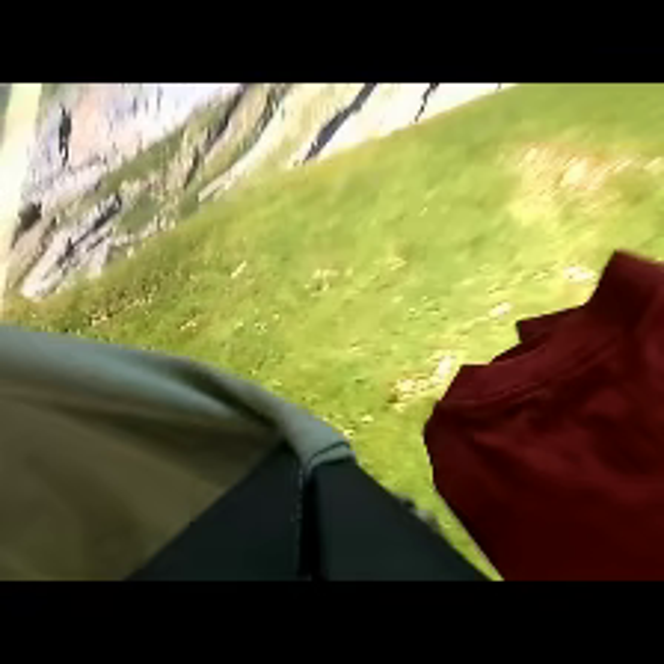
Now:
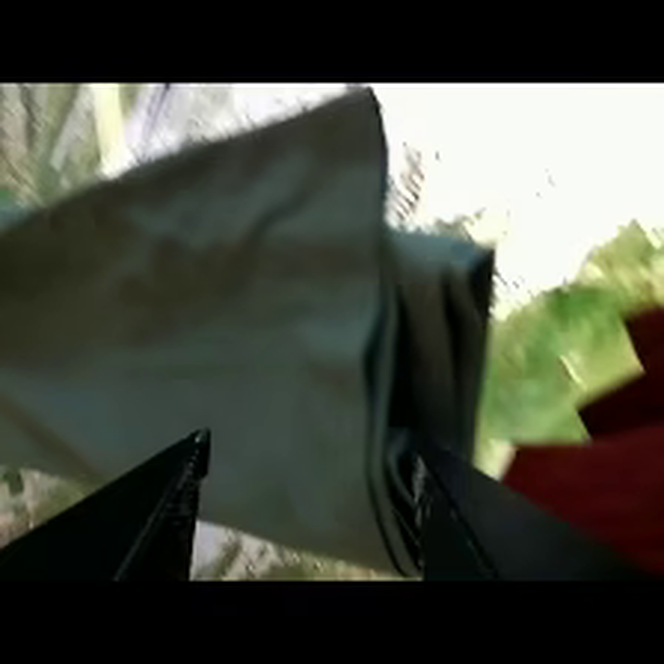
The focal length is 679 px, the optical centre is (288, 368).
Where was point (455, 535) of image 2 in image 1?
on the gripper
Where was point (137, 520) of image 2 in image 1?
on the gripper
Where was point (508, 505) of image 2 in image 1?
on the gripper
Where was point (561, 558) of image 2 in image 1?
on the gripper
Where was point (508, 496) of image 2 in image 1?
on the gripper
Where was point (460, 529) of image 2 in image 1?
on the gripper
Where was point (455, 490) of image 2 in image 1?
on the gripper
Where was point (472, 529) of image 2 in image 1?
on the gripper
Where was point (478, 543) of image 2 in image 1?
on the gripper
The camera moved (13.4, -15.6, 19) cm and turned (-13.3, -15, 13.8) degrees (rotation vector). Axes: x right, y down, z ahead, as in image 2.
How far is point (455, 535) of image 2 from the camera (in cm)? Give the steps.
Match in image 1: it moves with the camera, so can't triangulate
Depth by eye ≈ 13.1 cm
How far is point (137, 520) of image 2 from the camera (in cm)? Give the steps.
Match in image 1: it moves with the camera, so can't triangulate
Depth by eye ≈ 11.8 cm
